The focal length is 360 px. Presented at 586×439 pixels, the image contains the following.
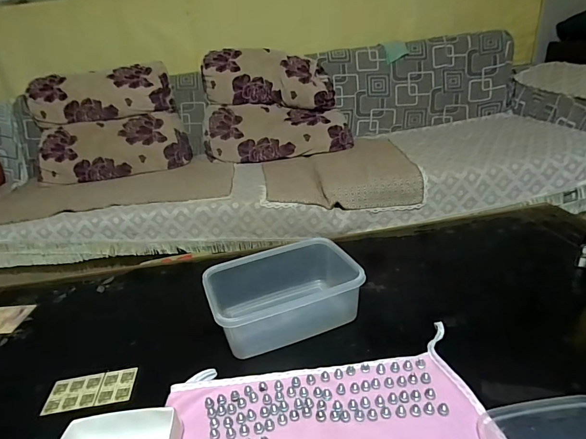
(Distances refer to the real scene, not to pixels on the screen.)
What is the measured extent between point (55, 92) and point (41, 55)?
1.120ft

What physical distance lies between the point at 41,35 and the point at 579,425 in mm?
2271

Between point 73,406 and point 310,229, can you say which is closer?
point 73,406

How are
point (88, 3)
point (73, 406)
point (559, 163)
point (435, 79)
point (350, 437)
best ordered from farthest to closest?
point (435, 79)
point (88, 3)
point (559, 163)
point (73, 406)
point (350, 437)

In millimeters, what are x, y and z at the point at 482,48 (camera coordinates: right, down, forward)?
(1035, -940, 2103)

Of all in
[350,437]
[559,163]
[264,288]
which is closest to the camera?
[350,437]

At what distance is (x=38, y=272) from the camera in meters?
1.267

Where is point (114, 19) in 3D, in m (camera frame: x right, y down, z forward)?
(-0.821, -0.917, 1.645)

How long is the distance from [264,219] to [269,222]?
19 millimetres

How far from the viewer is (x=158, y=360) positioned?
55.5 centimetres

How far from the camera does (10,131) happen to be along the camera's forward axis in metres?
1.668

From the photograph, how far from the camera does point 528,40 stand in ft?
7.302

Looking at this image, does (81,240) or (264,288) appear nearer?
(264,288)

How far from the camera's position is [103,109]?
158.1cm

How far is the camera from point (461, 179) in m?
1.391

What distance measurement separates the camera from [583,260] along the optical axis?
671mm

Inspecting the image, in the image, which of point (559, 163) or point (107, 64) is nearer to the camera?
point (559, 163)

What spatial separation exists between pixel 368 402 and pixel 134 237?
3.438 feet

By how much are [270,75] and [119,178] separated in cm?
83.9

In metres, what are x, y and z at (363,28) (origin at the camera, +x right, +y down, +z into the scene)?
(0.390, -1.072, 2.103)

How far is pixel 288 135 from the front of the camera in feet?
5.521

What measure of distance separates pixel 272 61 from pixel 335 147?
1.653ft

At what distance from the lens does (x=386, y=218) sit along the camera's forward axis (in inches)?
53.96
